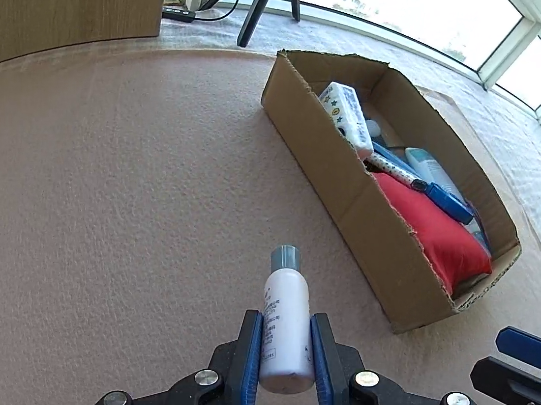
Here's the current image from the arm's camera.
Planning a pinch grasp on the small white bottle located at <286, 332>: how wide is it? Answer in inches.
0.7

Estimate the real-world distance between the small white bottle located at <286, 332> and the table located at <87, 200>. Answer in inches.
6.9

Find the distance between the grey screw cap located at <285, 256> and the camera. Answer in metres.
0.142

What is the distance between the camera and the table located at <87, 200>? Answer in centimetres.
18.5

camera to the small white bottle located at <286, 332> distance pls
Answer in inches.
4.1

